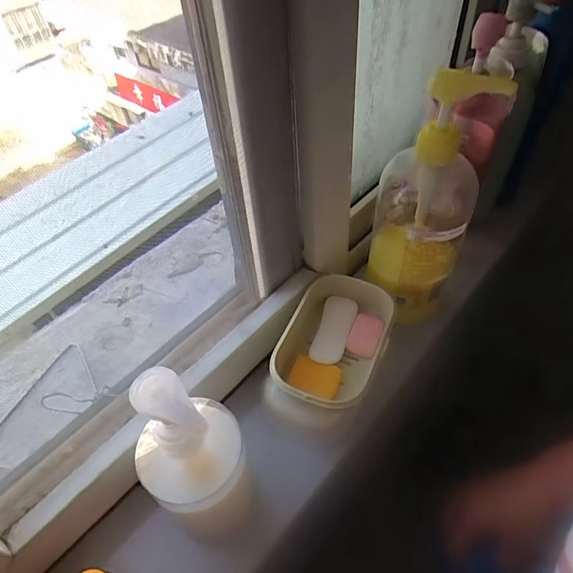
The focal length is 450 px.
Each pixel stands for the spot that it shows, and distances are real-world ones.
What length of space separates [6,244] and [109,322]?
36.4 cm

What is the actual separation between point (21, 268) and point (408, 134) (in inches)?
24.02

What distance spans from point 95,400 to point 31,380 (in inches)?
5.79

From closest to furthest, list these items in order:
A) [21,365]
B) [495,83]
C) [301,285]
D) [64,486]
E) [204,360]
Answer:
[495,83] → [64,486] → [204,360] → [301,285] → [21,365]

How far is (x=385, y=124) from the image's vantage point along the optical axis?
0.480 meters

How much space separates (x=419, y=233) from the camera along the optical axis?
1.287ft

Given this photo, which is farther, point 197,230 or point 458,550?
point 197,230

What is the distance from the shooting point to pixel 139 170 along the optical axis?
0.903 m

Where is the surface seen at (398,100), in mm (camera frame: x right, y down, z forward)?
(127, -212, 509)

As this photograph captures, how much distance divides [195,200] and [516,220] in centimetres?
48.5

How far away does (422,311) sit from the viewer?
476mm

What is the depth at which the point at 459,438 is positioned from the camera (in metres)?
0.944

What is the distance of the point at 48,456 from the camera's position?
40.5cm

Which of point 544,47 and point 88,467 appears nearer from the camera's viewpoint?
point 88,467

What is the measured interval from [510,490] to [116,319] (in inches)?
18.57

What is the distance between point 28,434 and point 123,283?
8.76 inches

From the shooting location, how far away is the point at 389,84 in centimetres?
46.7

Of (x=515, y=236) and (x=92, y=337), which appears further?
(x=515, y=236)

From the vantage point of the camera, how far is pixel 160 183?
2.594 feet

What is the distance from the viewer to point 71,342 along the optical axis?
54.4cm

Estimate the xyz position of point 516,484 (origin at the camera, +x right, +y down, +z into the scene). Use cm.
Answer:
(21.6, 18.6, 41.9)

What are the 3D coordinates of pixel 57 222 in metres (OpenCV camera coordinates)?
(-0.421, -0.118, 0.820)

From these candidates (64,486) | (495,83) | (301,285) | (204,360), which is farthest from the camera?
(301,285)
